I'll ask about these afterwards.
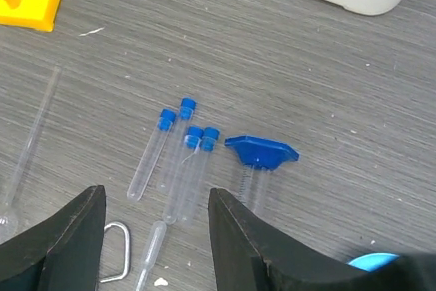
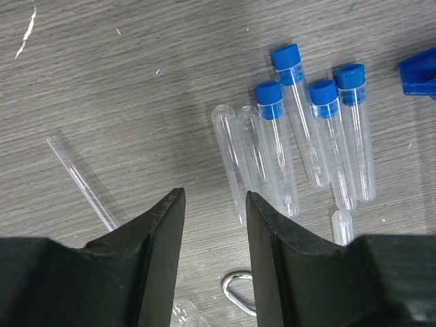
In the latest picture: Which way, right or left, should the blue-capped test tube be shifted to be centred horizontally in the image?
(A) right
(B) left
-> (B)
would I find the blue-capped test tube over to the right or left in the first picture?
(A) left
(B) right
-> (A)
